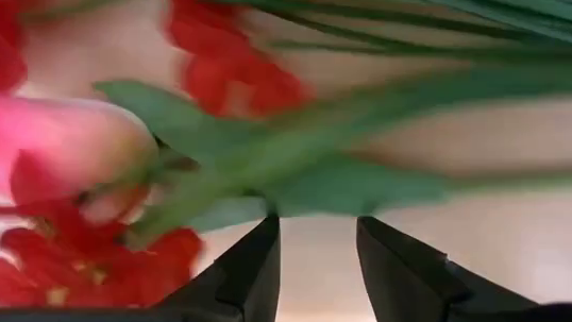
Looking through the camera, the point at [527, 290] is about 135 mm away.
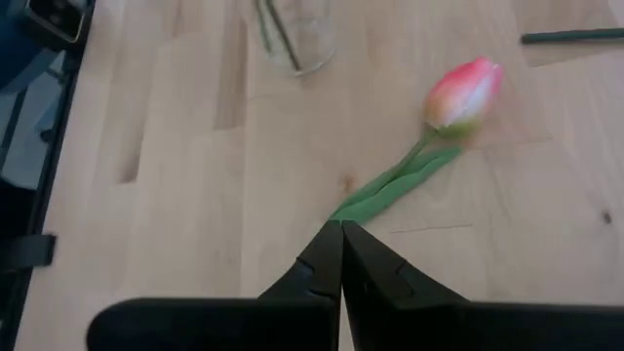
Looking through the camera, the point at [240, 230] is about 204 mm away.
